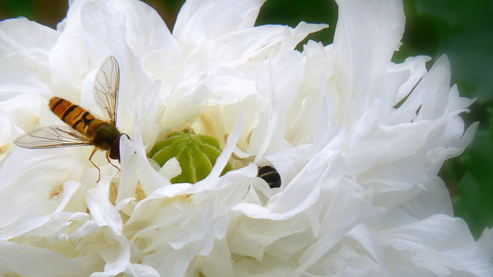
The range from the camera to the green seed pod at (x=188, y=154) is 5 inches.
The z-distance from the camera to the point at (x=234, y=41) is 5 inches.
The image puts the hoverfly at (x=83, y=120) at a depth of 5 inches.
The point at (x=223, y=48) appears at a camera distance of 5 inches.
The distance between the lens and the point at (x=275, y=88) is 5 inches.
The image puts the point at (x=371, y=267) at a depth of 5 inches.
